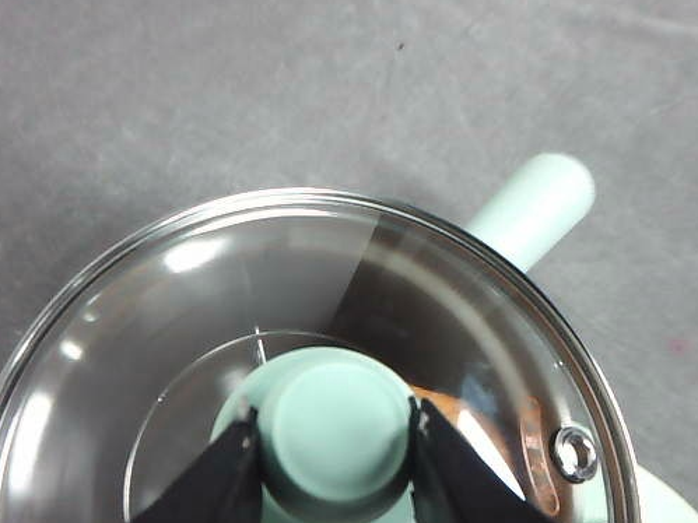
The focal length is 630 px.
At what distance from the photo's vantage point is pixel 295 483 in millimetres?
110

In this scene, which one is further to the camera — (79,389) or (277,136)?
(277,136)

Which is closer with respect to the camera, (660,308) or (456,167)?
(660,308)

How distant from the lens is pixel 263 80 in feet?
1.373

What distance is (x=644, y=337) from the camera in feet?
1.154

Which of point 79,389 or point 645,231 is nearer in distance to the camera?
point 79,389

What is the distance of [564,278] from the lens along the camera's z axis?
1.201 feet

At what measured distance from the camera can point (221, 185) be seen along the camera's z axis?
377mm

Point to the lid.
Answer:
[116,397]

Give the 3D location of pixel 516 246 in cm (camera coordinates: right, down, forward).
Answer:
(6.2, -0.5, 23.7)

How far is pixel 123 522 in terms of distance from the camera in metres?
0.165

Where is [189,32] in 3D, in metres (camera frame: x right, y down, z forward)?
(-0.108, -0.155, 0.434)

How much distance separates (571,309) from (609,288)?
0.028 metres

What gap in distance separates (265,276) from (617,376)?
0.745 ft

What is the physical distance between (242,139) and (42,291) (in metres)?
0.146

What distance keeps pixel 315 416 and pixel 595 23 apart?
1.456 feet

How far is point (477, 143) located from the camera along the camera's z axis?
40.7 cm

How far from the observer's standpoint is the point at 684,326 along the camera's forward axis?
14.04 inches
